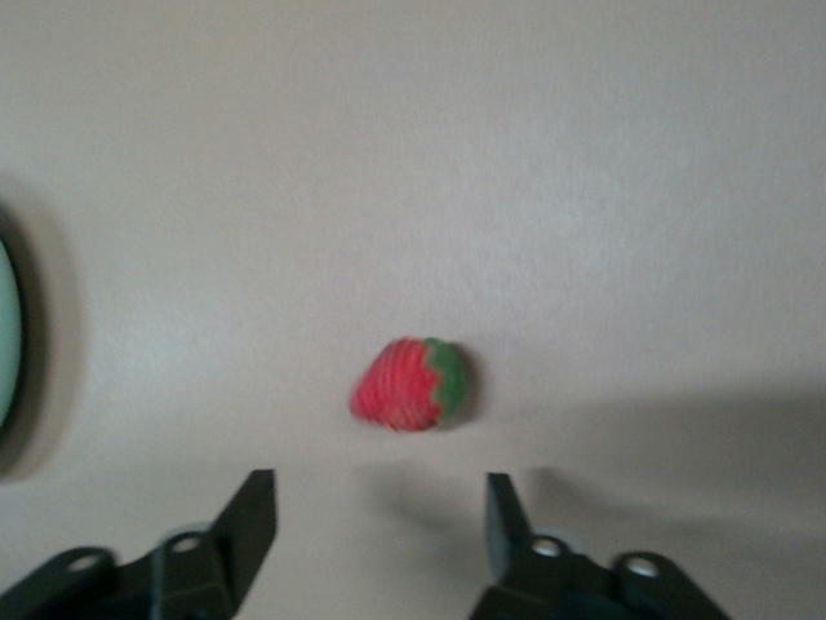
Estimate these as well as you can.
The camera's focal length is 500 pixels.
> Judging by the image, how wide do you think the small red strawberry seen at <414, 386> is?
4.1 centimeters wide.
